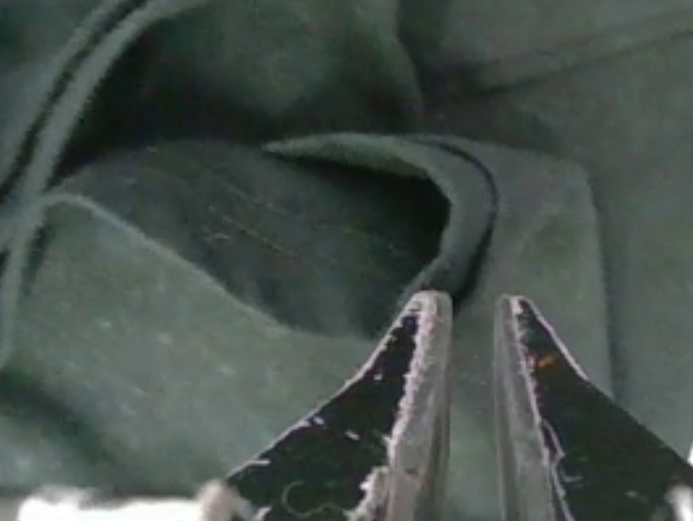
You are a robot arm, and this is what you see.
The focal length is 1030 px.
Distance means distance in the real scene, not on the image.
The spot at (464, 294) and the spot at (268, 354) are 1.4in apart.
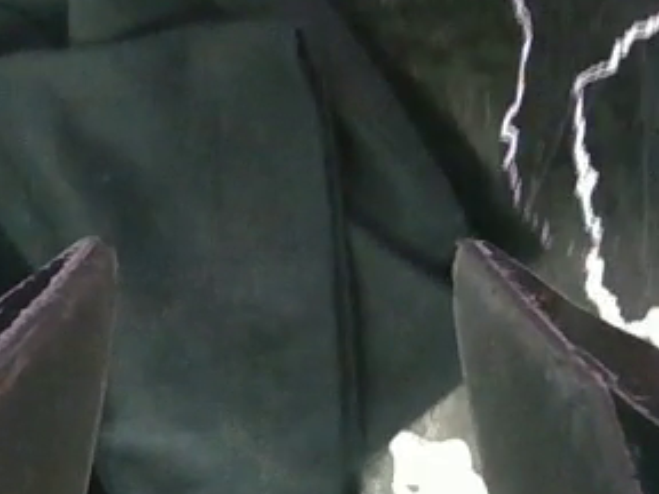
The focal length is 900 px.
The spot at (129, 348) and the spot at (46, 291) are 1.7in apart.
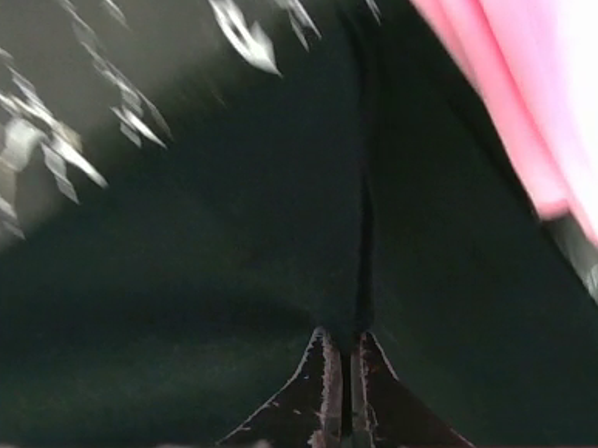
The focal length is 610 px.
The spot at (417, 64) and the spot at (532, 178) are 2.2in apart.
